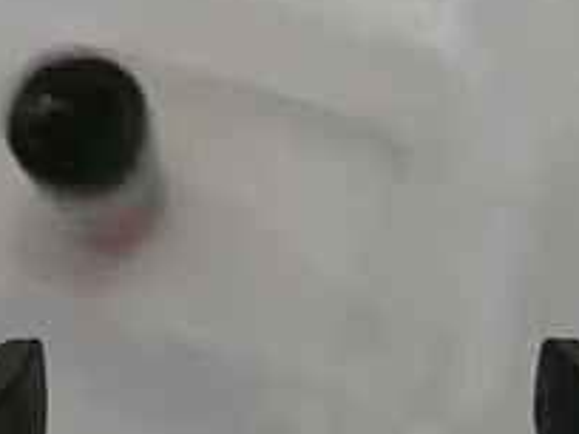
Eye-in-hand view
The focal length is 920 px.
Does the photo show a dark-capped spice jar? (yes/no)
yes

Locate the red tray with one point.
I can't tell, because I don't see any red tray.

